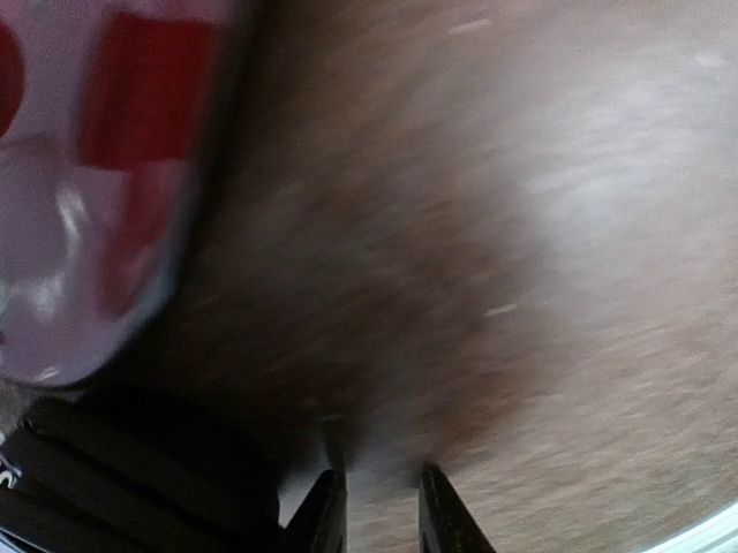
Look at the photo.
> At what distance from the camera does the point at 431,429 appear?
8.1 cm.
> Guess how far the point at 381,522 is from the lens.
11.2 cm.
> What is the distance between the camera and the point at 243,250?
6.1 cm.
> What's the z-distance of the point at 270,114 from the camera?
4.8 cm.
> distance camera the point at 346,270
6.1 cm.
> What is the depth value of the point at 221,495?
6.9 cm.
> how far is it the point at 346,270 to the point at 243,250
1.7 cm.
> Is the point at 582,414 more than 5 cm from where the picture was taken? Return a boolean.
True
